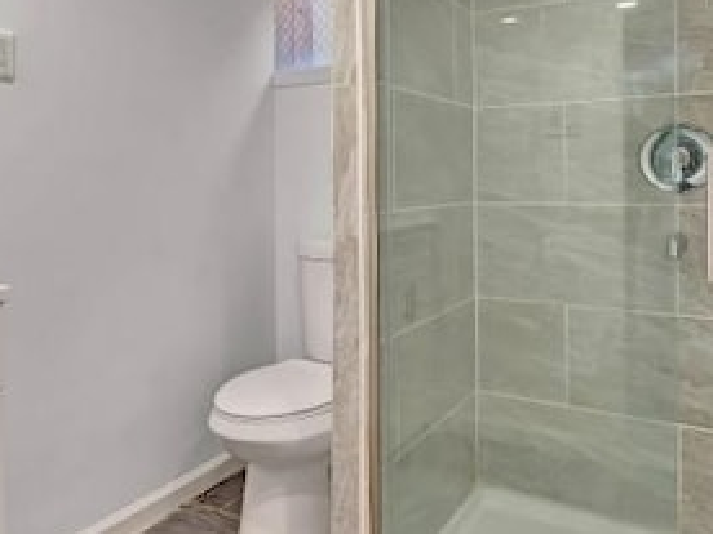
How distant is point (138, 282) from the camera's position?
215 cm

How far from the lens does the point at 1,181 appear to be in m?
1.70

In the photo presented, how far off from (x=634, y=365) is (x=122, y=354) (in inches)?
58.4

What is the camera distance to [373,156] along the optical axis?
167 cm

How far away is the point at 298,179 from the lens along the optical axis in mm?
2680

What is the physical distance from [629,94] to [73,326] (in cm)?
166

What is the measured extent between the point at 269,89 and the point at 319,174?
0.41m

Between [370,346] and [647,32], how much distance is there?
3.41 feet

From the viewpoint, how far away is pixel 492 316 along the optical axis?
6.54 ft

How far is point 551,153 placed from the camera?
1.83m

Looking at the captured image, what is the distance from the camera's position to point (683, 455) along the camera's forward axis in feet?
5.83

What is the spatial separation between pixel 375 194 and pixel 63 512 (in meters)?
1.29

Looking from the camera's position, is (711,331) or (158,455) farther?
(158,455)

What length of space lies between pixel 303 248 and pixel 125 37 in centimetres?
100

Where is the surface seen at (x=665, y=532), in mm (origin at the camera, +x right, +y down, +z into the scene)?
(711, 606, 1721)

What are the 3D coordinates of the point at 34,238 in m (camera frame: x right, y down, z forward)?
(-0.91, -0.09, 1.81)

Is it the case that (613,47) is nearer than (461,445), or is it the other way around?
(613,47)

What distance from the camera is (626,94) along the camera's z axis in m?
1.69

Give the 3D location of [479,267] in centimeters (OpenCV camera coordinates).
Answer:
(34, -1, 198)

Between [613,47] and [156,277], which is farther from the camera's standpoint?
[156,277]

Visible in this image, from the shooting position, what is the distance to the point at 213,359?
2489mm
